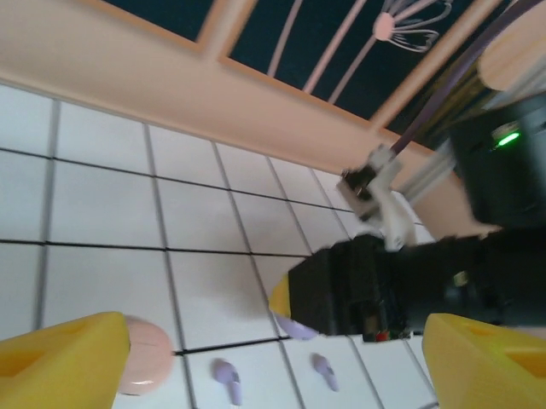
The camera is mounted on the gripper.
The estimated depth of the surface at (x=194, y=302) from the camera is 30.6 centimetres.
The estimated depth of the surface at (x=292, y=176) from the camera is 56.2 centimetres.
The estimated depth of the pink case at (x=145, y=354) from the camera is 23.7 centimetres.
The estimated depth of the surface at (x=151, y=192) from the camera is 36.7 centimetres.
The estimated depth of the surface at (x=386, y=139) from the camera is 67.8 centimetres.
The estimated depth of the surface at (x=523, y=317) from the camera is 17.5 centimetres.
